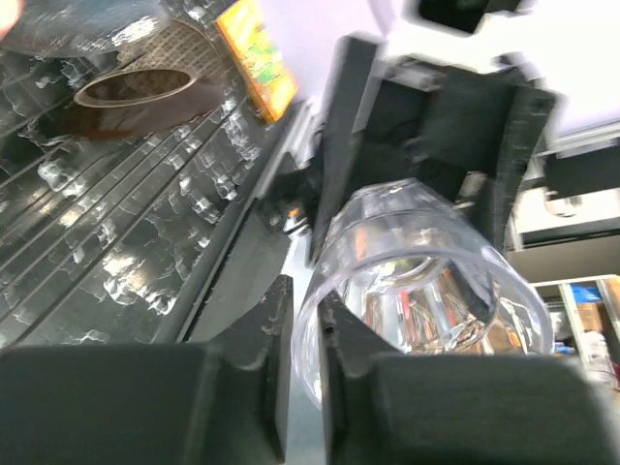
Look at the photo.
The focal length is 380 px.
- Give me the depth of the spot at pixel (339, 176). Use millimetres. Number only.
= 183
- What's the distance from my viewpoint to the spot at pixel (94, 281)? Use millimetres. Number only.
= 378
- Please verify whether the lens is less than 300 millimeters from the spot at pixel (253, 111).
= nope
